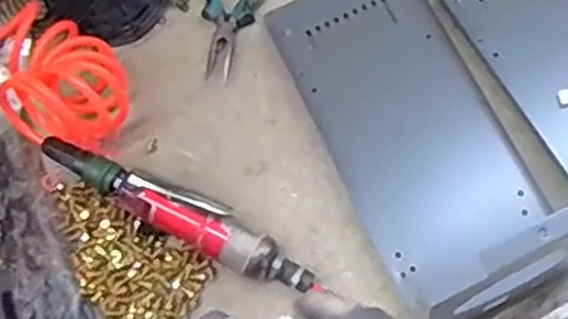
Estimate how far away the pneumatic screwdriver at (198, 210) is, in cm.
67.0
